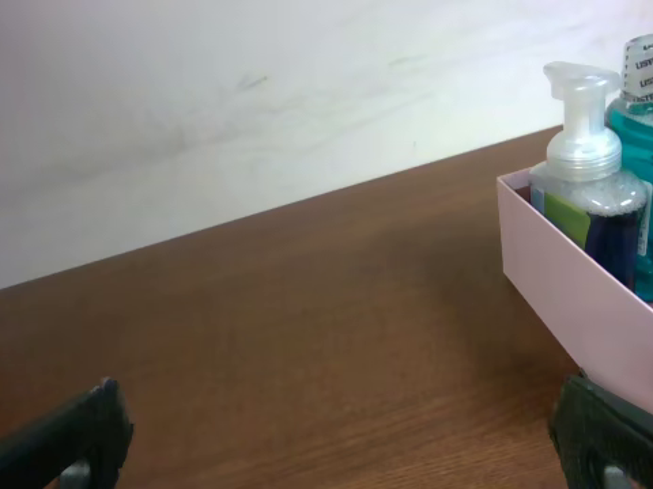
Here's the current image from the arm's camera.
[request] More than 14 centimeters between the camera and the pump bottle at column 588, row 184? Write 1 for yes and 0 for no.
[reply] 1
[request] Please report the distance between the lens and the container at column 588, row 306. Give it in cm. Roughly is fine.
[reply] 24 centimeters.
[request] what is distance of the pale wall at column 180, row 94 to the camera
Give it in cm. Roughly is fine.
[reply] 55 centimeters.
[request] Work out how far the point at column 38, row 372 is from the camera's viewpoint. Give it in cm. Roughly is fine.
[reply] 45 centimeters.
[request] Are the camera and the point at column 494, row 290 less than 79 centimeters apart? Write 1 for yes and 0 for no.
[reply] 1
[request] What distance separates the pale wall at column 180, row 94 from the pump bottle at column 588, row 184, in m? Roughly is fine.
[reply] 0.47 meters.
